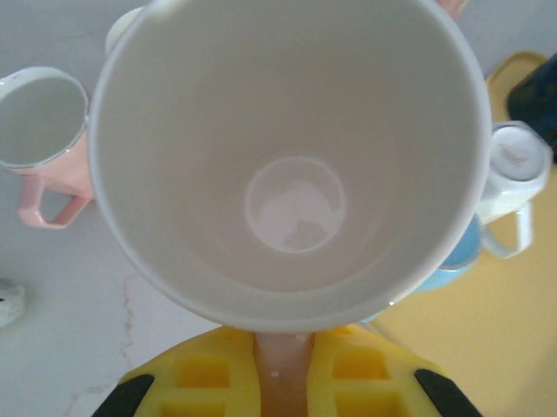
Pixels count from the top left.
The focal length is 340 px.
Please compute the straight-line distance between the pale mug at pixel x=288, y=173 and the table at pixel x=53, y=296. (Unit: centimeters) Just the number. 30
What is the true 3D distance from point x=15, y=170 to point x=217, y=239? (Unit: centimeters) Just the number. 22
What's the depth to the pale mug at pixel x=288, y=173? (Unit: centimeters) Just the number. 14
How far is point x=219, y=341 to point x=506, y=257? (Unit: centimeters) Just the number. 33
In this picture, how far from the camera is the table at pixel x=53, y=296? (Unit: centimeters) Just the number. 32
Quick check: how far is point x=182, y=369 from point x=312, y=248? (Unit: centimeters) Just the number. 8
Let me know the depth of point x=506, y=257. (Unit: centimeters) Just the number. 32
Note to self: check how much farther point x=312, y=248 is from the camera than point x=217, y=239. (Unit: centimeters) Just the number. 3
